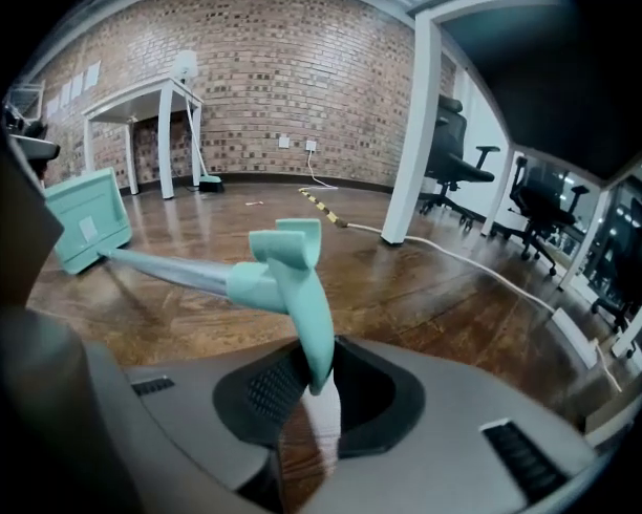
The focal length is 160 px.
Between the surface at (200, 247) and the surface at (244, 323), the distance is 9.9 in.
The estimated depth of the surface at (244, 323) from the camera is 7.3 in.
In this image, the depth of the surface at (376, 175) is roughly 63.8 in.
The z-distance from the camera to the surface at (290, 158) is 51.3 in.
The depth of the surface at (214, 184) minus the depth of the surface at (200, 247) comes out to 20.7 in.
